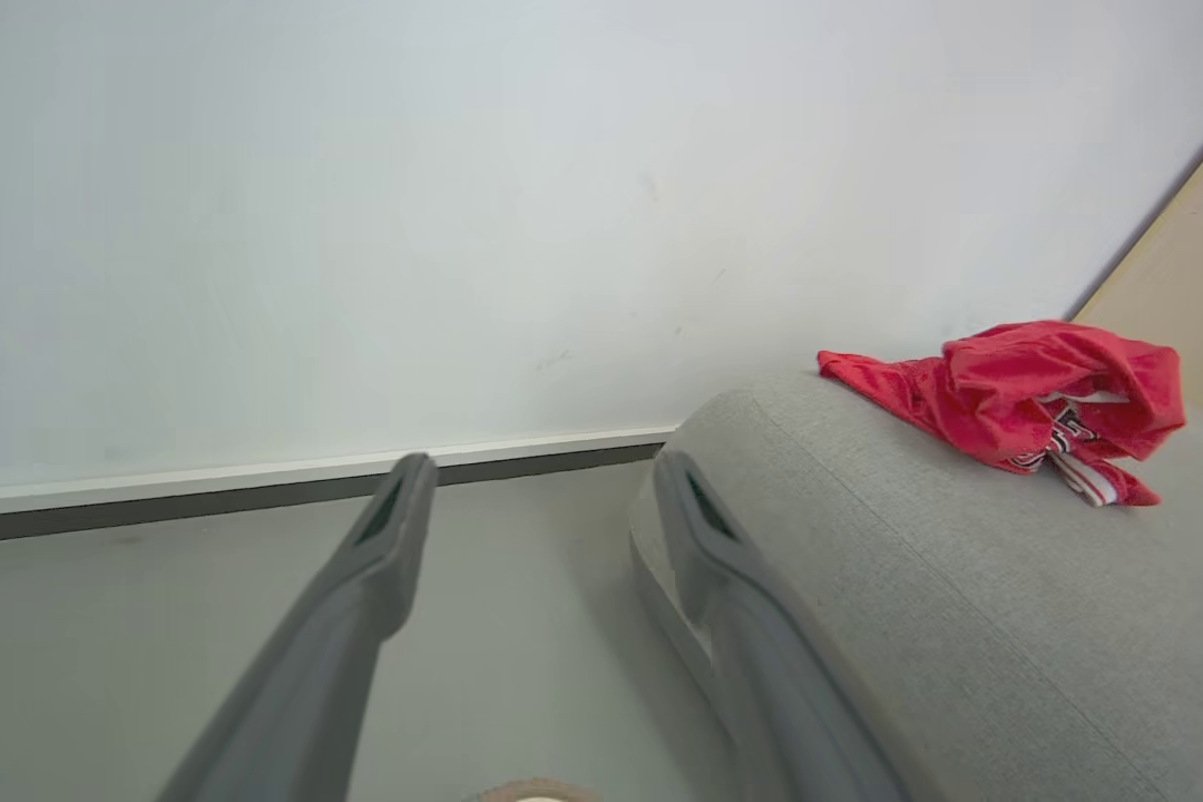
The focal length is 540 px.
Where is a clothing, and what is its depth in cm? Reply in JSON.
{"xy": [1035, 397], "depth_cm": 42.1}
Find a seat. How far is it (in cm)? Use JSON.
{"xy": [911, 603], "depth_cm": 38.7}
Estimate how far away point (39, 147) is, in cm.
37.9
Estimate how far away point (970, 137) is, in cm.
76.5
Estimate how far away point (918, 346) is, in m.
1.109
